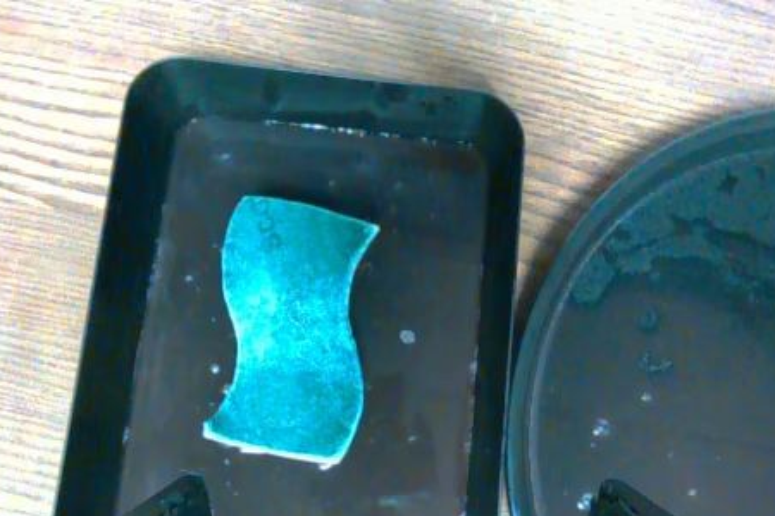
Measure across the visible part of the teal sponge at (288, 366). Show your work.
Physical size ≈ 11.4 cm
Edges: (279, 455), (306, 206)
Size in the image = sqrt((306 - 279)^2 + (455 - 206)^2) = 250 px
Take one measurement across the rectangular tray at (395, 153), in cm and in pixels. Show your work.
Physical size ≈ 19.2 cm
Edges: (88, 325), (507, 373)
Size in the image = sqrt((507 - 88)^2 + (373 - 325)^2) = 422 px
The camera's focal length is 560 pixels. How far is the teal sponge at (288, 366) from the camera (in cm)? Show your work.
Distance from the camera = focal length * physical size / size in the image = 560 * 11.4 / 250 = 25.5 cm
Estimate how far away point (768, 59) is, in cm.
32.3
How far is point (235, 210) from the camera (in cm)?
26.4
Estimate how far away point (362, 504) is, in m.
0.273
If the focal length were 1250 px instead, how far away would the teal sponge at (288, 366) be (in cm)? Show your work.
Distance from the camera = focal length * physical size / size in the image = 1250 * 11.4 / 250 = 57.0 cm
